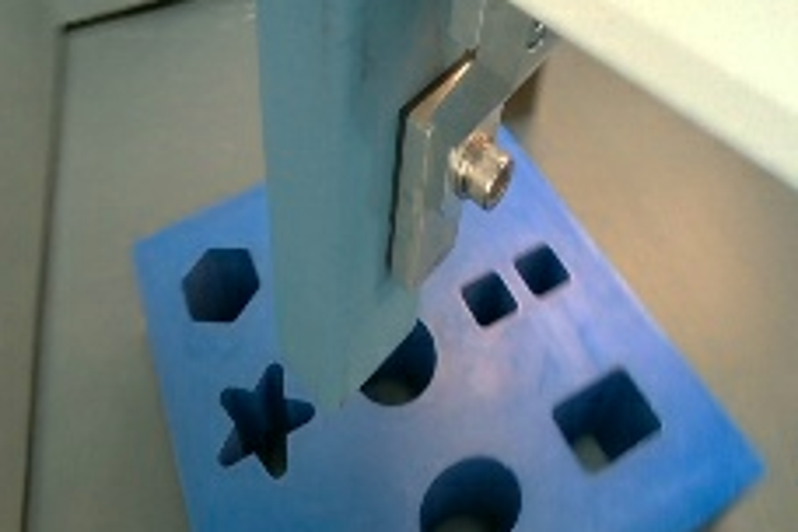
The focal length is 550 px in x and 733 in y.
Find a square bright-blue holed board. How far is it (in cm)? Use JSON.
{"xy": [652, 477], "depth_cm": 23.1}
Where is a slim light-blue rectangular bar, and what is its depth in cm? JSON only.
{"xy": [351, 134], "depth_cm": 10.8}
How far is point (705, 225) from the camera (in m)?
0.36
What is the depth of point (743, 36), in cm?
6.1
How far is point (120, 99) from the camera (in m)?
0.46
